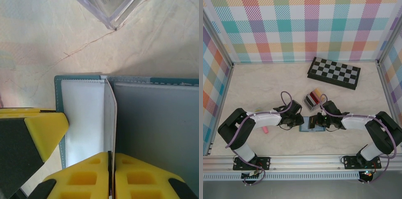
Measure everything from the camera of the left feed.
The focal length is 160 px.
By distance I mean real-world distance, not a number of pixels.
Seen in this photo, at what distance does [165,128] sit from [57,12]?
0.410ft

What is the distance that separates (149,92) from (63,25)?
0.305 feet

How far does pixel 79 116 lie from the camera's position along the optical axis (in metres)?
0.140

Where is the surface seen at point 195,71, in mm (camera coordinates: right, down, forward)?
(44, -13, 72)

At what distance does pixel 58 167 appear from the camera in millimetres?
201

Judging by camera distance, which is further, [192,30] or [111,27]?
[111,27]

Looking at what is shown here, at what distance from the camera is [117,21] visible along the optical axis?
0.096 metres

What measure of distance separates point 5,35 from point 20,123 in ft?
0.598

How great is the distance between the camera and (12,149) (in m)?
0.109

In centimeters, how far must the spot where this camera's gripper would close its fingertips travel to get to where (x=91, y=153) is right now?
4.7

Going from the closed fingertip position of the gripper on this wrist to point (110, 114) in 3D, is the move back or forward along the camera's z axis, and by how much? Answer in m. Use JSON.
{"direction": "forward", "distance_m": 0.019}

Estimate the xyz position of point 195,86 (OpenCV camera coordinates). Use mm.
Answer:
(43, -6, 71)

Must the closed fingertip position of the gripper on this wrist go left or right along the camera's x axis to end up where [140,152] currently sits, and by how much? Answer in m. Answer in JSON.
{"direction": "right", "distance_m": 0.018}

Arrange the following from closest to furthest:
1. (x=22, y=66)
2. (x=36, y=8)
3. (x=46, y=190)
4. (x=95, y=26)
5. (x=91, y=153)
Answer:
(x=46, y=190), (x=95, y=26), (x=91, y=153), (x=36, y=8), (x=22, y=66)

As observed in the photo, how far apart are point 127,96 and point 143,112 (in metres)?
0.014

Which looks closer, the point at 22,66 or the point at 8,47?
the point at 22,66

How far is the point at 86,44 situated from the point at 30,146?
8.3 cm

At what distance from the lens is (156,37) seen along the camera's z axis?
81mm

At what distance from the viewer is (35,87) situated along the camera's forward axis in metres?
0.200

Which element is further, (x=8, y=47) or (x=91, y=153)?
(x=8, y=47)

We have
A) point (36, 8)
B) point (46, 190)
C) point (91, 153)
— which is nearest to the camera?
point (46, 190)

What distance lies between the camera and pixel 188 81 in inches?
2.90

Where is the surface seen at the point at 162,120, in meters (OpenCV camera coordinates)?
(0.034, 0.011, 0.085)

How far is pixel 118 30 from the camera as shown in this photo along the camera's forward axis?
0.097 m

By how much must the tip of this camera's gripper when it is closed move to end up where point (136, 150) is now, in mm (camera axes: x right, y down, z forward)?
(16, -3, 9)

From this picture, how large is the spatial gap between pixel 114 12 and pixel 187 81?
2.32 inches

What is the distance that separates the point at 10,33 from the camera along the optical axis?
222 mm
